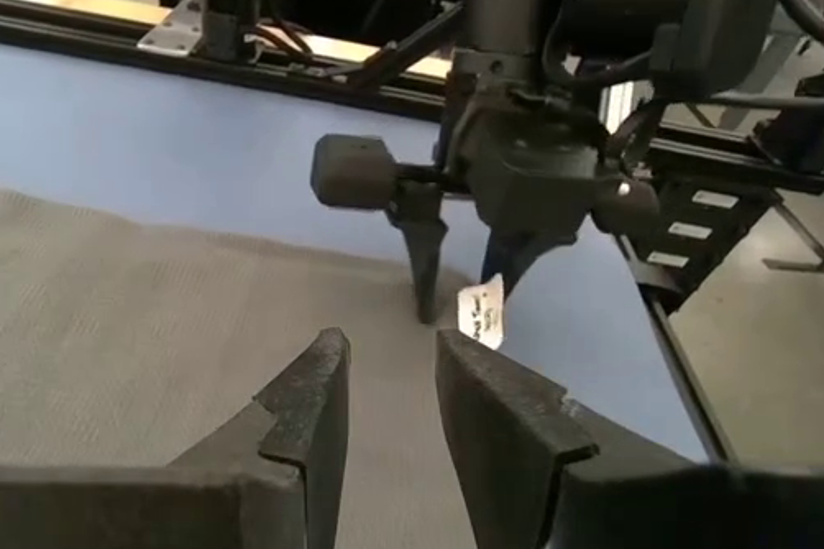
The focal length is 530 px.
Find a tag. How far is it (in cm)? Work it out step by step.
Location: (481, 311)
Endpoints: (457, 312), (503, 312)
Span in the image = 503 - 457 = 46 px
Real span ~ 2.8 cm
Distance from the camera = focal length * real span / span in the image = 530 * 2.8 / 46 = 32.3 cm
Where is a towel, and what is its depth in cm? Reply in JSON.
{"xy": [56, 298], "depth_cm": 30.9}
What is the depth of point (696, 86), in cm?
20.6
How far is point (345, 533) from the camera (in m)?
0.237
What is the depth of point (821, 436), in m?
1.502
